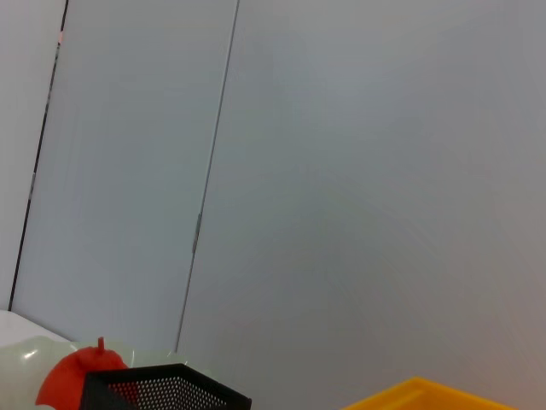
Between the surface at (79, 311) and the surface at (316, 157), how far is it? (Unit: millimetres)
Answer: Roughly 435 mm.
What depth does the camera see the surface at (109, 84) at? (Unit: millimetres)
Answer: Roughly 773 mm.
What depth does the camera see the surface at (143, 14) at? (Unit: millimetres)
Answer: Roughly 743 mm.
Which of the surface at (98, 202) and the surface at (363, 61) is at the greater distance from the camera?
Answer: The surface at (98, 202).
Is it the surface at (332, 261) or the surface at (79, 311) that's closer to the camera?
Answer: The surface at (332, 261).
